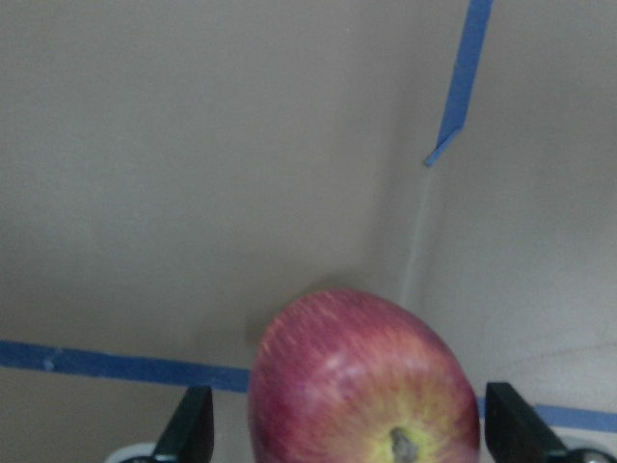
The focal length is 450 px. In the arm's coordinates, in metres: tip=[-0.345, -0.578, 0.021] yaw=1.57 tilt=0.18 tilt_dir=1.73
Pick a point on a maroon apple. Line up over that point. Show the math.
Maroon apple: at (357, 383)
Going straight down, the gripper lands at: (345, 393)
Offset right in the picture ≈ -0.003 m
Offset up in the picture ≈ 0.015 m
Picture right, in the arm's axes = (cos(yaw), sin(yaw)) = (cos(1.57), sin(1.57)) = (0.001, 1.000)
Picture up, in the arm's axes = (-sin(yaw), cos(yaw)) = (-1.000, 0.001)
Move = offset right × picture right + offset up × picture up = -0.003 × (0.001, 1.000) + 0.015 × (-1.000, 0.001) = (-0.015, -0.003) m
Target = tip + move = (-0.345, -0.578) + (-0.015, -0.003) = (-0.360, -0.581) m
Distance to move = √((-0.015)² + (-0.003)²) = 0.015 m
Already lined up (within 0.02 m)? 0.015 < 0.02, so yes
